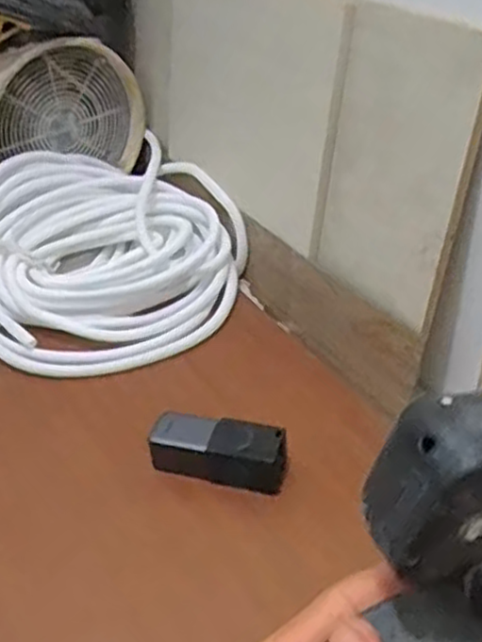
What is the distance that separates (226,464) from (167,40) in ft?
2.96

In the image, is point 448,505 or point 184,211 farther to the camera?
point 184,211

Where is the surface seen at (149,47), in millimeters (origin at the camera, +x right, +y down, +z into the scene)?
(-181, -536, 1438)

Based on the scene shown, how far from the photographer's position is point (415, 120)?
34.13 inches

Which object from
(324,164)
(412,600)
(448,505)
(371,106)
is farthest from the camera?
(324,164)

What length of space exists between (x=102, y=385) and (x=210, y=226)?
0.34 m

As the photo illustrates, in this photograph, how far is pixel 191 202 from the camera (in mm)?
1310

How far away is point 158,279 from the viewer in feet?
3.80

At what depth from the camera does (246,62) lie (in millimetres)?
1366

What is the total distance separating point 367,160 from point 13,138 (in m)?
0.70

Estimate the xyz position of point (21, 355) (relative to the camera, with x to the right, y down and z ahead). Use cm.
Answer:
(-33.3, 5.3, 108.4)

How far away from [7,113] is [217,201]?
42.7cm

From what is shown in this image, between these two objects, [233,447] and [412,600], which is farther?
[233,447]

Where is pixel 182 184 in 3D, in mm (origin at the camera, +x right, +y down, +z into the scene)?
(-108, -249, 1336)

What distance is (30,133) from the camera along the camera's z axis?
4.437 ft

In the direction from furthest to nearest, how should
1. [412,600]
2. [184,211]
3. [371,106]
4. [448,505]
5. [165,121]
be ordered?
[165,121]
[184,211]
[371,106]
[412,600]
[448,505]

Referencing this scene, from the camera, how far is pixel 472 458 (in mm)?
172

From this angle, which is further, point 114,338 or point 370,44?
point 114,338

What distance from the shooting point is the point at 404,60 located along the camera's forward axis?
852 millimetres

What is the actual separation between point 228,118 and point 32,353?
24.45 inches

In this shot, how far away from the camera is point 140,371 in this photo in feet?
3.43

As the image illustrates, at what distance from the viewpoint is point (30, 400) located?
3.373 feet

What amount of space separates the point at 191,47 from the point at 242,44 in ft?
0.35
